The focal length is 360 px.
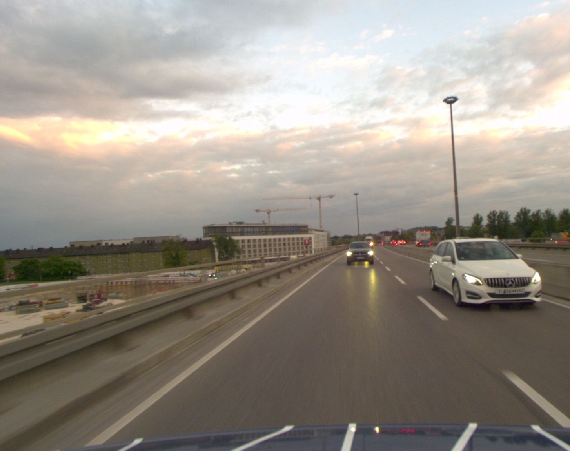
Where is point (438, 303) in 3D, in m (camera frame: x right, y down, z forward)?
(3.99, 1.99, 8.54)

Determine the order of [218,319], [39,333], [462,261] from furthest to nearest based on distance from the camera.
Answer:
1. [39,333]
2. [462,261]
3. [218,319]

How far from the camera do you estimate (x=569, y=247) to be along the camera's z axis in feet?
71.2

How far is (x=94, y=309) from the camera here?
60470 mm

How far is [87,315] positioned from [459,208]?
67.9 metres

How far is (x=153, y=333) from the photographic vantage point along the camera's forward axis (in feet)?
20.2

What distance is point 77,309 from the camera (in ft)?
220

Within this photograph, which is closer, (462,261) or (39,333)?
(462,261)

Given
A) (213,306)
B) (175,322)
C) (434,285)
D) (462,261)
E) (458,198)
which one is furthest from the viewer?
(458,198)

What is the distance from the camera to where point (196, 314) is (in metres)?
7.63

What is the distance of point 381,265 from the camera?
22.3m

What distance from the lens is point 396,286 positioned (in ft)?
39.5

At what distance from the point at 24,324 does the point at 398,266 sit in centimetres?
5566

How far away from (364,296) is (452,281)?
275 cm

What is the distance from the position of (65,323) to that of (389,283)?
2006 inches

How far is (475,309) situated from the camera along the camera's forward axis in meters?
7.49

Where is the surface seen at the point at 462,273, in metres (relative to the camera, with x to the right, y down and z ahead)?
(4.52, 1.18, 8.28)

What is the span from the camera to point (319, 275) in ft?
58.0

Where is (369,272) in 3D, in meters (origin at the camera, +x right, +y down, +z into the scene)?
(4.59, 2.44, 18.15)

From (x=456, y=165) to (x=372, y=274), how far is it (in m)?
65.3

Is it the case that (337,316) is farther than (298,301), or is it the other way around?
(298,301)

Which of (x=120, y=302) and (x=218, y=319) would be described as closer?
(x=218, y=319)

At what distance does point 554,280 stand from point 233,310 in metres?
8.86
